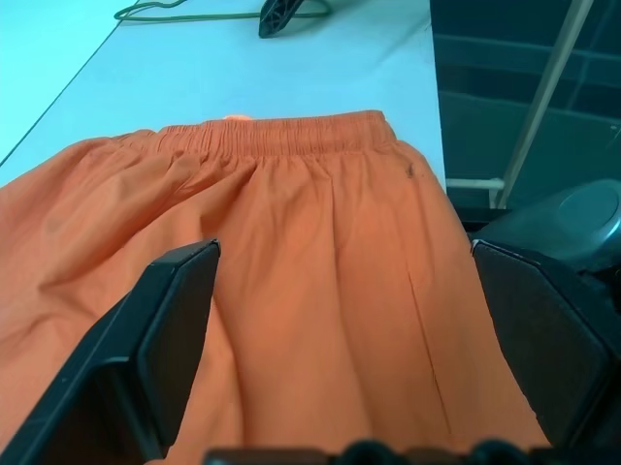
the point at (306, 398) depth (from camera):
17.0 cm.
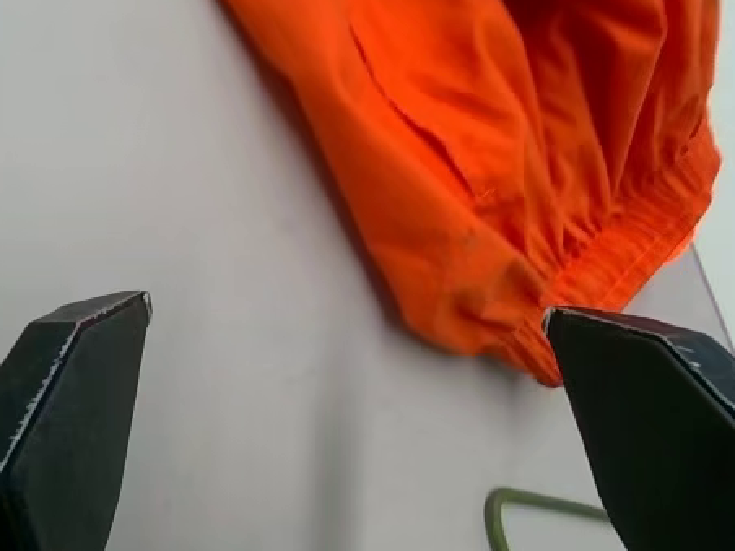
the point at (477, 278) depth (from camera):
18.8 cm.
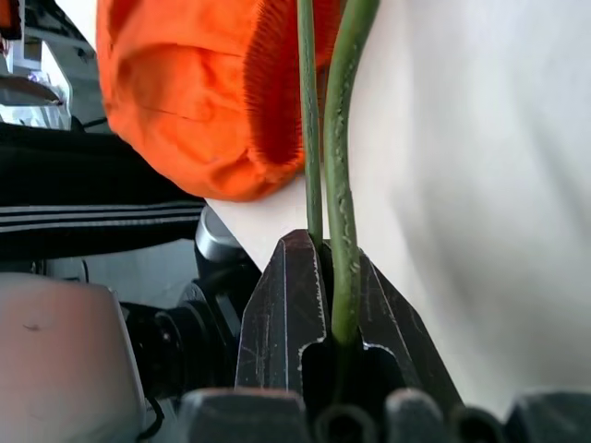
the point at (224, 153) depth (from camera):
18.8 cm.
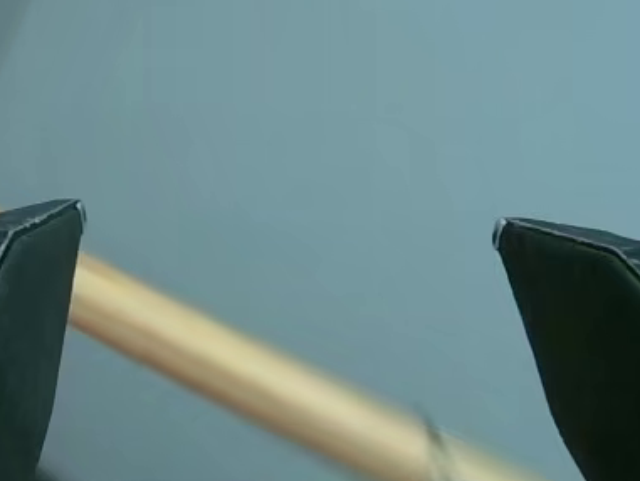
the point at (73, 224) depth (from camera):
9.5 cm.
